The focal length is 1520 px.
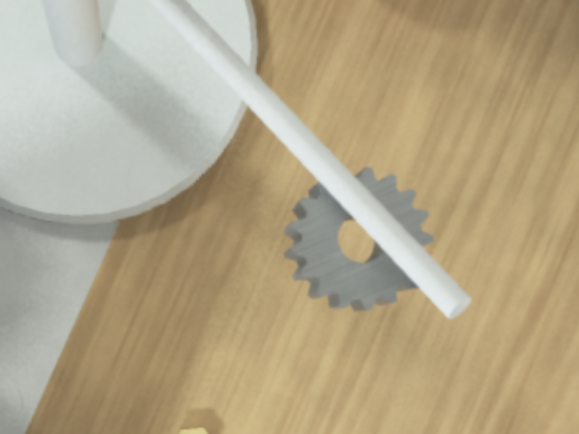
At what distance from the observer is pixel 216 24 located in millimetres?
629

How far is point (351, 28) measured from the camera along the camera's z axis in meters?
0.649

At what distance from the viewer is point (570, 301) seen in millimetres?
650

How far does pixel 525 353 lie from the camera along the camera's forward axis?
0.646m

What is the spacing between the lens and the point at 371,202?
346 millimetres

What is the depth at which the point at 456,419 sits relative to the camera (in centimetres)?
64.0

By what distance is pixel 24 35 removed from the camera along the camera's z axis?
2.037 feet

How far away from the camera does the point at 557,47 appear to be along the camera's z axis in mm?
658

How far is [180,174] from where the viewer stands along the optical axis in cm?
62.3
